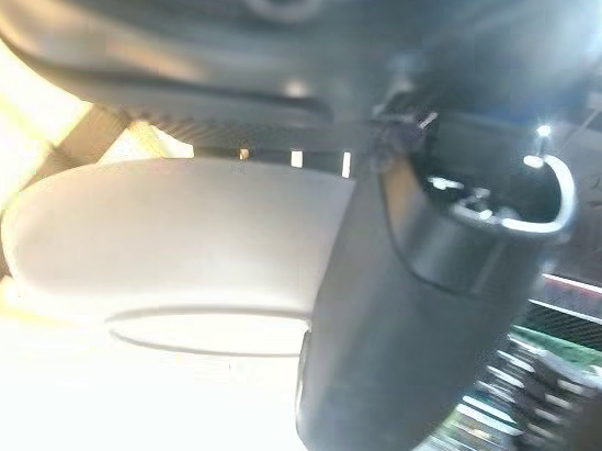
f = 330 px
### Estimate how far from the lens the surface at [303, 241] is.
79 millimetres

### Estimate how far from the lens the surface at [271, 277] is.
80 millimetres

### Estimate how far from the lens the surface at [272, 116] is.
64 millimetres

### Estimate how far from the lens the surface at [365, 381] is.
75 millimetres

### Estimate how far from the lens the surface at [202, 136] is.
77 millimetres

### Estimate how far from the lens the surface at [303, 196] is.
77 millimetres

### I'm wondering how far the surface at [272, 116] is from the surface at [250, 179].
18 millimetres

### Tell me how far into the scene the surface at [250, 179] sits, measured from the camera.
77 millimetres

